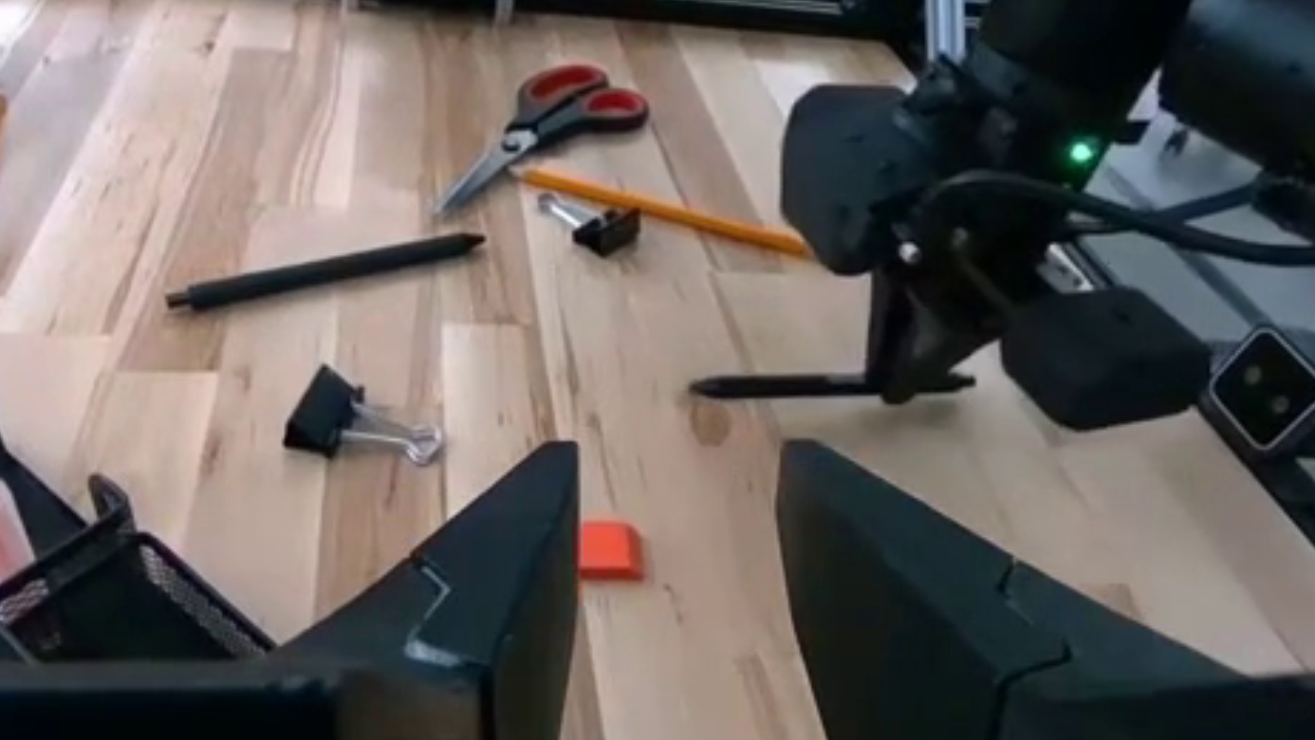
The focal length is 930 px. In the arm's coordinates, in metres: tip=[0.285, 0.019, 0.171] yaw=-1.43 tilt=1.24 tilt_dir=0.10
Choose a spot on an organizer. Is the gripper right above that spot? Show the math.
Organizer: at (123, 607)
Where the gripper would land: below the picture
Offset right in the picture ≈ -0.131 m
Offset up in the picture ≈ 0.081 m
Picture right, in the arm's axes = (cos(yaw), sin(yaw)) = (cos(-1.43), sin(-1.43)) = (0.140, -0.990)
Picture up, in the arm's axes = (-sin(yaw), cos(yaw)) = (0.990, 0.140)
Move = offset right * picture right + offset up * picture up = -0.131 * (0.140, -0.990) + 0.081 * (0.990, 0.140) = (0.062, 0.141) m
Goal = tip + move = (0.285, 0.019) + (0.062, 0.141) = (0.347, 0.160) m
Distance to move = sqrt(0.062^2 + 0.141^2) = 0.154 m
Lined up (within 0.02 m)? 0.154 >= 0.02, so no
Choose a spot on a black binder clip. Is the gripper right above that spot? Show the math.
Black binder clip: at (328, 414)
Where the gripper would land: below the picture
Offset right in the picture ≈ -0.097 m
Offset up in the picture ≈ 0.181 m
Picture right, in the arm's axes = (cos(yaw), sin(yaw)) = (cos(-1.43), sin(-1.43)) = (0.140, -0.990)
Picture up, in the arm's axes = (-sin(yaw), cos(yaw)) = (0.990, 0.140)
Move = offset right * picture right + offset up * picture up = -0.097 * (0.140, -0.990) + 0.181 * (0.990, 0.140) = (0.166, 0.121) m
Goal = tip + move = (0.285, 0.019) + (0.166, 0.121) = (0.451, 0.140) m
Distance to move = sqrt(0.166^2 + 0.121^2) = 0.205 m
Lined up (within 0.02 m)? 0.205 >= 0.02, so no
